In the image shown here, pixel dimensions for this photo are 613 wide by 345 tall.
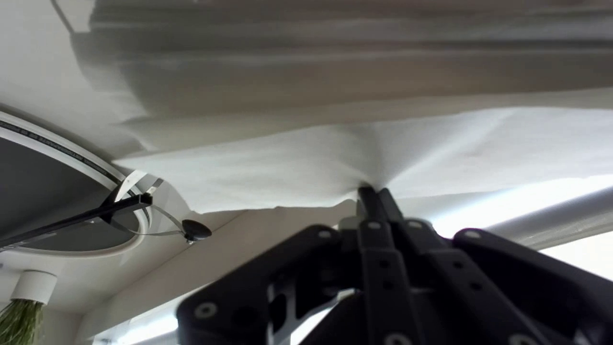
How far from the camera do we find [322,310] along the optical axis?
119 mm

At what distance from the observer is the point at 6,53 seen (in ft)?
1.114

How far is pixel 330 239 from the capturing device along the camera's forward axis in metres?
0.117

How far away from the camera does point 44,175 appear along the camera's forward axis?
0.471 m

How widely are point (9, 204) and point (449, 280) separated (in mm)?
676

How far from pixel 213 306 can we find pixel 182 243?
0.694 metres

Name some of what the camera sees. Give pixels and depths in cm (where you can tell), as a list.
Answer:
- white paper towel sheet (278, 170)
- round dark tray (43, 191): 50.9 cm

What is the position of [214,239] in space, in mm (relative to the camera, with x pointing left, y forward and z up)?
(176, 659, -123)

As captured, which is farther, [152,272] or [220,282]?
[152,272]

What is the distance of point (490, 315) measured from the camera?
0.076 m

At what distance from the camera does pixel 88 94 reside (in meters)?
0.385

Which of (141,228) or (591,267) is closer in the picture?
(591,267)

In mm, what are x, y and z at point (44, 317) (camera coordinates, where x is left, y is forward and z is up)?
(873, 1165, -476)

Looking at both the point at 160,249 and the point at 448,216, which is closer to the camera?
the point at 448,216

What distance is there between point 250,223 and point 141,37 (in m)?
0.476

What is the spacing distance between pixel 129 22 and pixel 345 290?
12.1cm

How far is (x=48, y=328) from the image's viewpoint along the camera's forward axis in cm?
116.2

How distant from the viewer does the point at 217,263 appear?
62.5 cm
